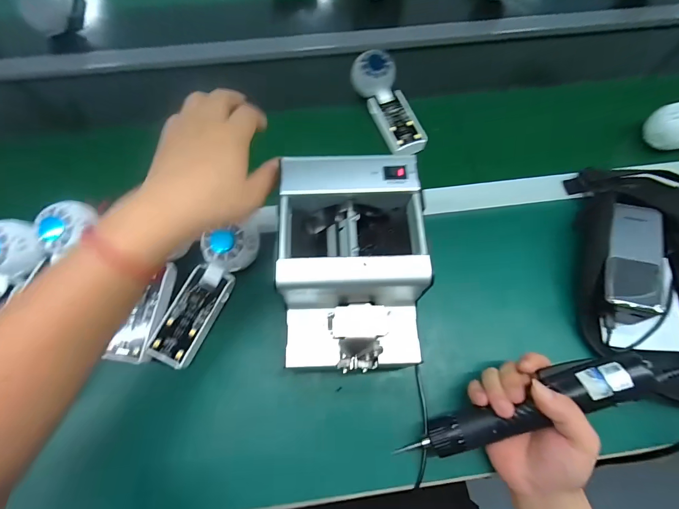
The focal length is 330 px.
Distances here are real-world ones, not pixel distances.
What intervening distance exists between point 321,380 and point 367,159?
24.2cm

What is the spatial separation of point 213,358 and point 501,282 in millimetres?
364

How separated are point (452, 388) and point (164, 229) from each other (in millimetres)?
321

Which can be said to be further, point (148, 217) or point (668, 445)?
point (668, 445)

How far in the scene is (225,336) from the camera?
0.38m

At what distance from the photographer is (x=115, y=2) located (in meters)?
0.78

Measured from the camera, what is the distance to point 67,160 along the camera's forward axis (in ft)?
3.73

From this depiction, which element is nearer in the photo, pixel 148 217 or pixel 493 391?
pixel 148 217

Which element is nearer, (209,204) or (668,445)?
(209,204)

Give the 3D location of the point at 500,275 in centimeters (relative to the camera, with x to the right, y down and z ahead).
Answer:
(20.7, 2.7, 42.6)

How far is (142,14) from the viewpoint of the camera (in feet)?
2.69

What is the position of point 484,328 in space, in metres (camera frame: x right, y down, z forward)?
(0.173, 0.087, 0.393)

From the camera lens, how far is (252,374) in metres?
0.38

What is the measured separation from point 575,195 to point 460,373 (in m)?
0.29

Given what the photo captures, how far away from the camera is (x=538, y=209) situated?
44.5cm

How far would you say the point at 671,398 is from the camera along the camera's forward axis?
33.1 centimetres

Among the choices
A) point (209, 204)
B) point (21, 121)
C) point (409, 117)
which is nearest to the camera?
point (209, 204)

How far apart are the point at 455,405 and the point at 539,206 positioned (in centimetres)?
28.5

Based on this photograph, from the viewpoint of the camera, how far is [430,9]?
0.77 m

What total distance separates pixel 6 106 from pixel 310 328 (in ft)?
3.97

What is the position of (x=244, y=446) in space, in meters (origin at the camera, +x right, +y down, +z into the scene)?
(-0.106, 0.215, 0.370)

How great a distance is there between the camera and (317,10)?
34.87 inches

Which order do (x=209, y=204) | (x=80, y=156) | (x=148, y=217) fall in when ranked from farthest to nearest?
(x=80, y=156) > (x=209, y=204) > (x=148, y=217)
